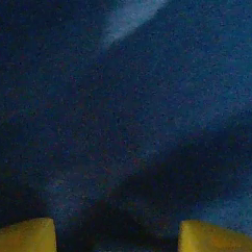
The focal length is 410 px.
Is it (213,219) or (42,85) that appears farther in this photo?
(213,219)

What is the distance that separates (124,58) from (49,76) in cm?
1.5

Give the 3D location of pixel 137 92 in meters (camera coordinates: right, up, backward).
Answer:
(0.002, 0.007, -0.085)

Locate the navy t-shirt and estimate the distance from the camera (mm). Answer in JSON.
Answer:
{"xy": [143, 29], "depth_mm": 77}

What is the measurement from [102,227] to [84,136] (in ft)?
0.09

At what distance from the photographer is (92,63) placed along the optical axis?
0.254ft

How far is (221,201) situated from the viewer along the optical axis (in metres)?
0.11

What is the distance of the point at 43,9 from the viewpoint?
6.8 cm

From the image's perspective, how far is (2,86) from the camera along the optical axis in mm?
74

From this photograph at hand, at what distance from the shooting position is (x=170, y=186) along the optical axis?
0.339 feet

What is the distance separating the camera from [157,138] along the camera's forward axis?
0.09 metres

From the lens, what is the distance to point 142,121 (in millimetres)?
89

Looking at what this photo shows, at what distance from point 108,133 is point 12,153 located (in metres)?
0.02

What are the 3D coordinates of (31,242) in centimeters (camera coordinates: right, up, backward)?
(-1.8, -2.2, -7.8)

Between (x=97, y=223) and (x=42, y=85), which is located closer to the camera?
(x=42, y=85)

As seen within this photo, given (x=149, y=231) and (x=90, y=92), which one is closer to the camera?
(x=90, y=92)

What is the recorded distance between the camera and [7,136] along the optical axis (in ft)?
0.26

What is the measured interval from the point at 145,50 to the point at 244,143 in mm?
40
